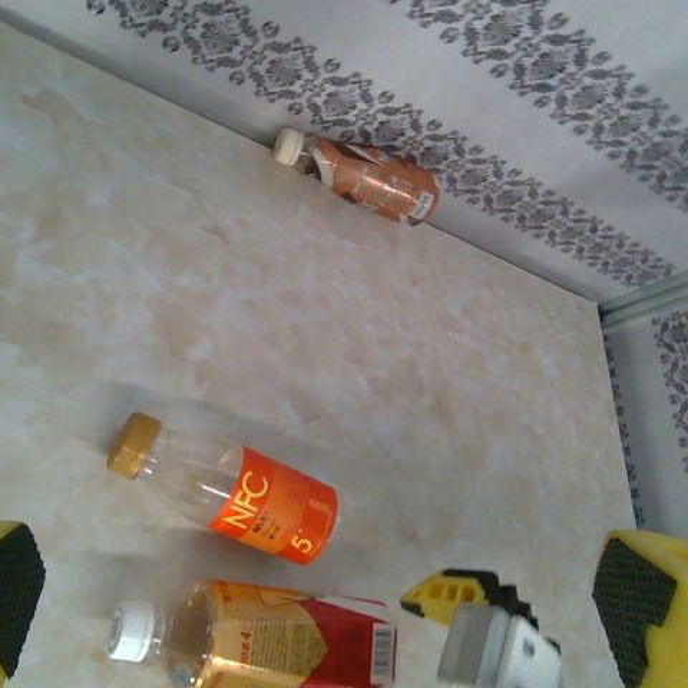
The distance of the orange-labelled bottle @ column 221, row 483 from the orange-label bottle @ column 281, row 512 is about 0.043 m.
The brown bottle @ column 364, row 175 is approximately 0.052 m in width.
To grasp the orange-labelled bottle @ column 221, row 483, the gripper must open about 0.055 m.
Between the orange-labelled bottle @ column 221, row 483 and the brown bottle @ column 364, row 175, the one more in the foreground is the orange-labelled bottle.
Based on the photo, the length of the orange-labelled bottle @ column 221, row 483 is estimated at 0.150 m.
